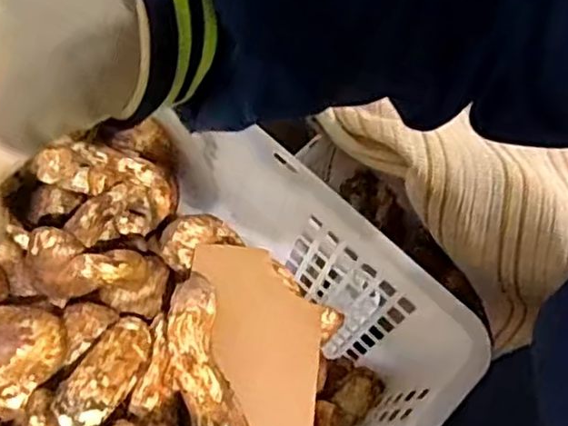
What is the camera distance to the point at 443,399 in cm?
34.7

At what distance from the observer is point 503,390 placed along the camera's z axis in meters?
0.36

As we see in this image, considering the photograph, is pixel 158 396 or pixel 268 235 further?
pixel 268 235

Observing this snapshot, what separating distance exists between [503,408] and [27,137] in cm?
28.6

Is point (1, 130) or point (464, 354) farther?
point (464, 354)

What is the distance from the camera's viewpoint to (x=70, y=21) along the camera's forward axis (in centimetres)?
20.0

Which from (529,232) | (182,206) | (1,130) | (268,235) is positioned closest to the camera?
(1,130)

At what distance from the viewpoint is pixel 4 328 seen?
0.35 metres

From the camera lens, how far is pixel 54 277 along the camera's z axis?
1.257 feet

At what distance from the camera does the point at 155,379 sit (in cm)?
37.8

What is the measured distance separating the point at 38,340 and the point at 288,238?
0.17m

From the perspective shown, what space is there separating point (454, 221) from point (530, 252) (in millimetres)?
67

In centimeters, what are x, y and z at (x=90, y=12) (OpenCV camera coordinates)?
(-6.4, -6.7, 20.3)

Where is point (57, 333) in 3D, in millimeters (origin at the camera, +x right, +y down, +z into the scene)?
(-135, 73, 365)

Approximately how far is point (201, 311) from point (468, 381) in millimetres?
149

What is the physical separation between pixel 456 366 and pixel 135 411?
182mm

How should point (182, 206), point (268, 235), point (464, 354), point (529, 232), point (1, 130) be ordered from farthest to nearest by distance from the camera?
point (529, 232) → point (182, 206) → point (268, 235) → point (464, 354) → point (1, 130)

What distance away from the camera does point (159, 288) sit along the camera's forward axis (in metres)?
0.42

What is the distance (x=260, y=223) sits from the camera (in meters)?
0.44

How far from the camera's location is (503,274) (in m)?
0.60

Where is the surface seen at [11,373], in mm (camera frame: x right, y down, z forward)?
(-158, 94, 350)

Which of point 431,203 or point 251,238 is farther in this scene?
point 431,203

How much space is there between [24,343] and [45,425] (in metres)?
0.05
